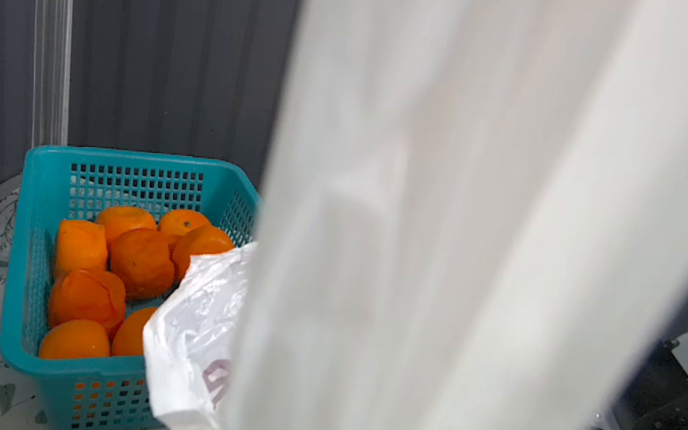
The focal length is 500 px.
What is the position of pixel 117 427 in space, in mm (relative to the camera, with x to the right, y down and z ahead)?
(-184, 162, 380)

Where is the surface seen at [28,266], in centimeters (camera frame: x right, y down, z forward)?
(-26.2, 4.0, 37.8)

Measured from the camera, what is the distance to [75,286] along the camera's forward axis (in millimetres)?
412

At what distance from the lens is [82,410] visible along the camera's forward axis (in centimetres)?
34.7

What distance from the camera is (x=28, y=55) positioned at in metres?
0.649

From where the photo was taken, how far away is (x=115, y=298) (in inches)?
16.97

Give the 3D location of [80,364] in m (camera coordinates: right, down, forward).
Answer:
(-0.174, 0.093, 0.305)

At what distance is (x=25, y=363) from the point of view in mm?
288

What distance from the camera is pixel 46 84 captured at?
68.6 cm

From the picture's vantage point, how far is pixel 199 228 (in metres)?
0.556

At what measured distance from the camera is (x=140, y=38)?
67.5 centimetres

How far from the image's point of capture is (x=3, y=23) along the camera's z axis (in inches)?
22.92
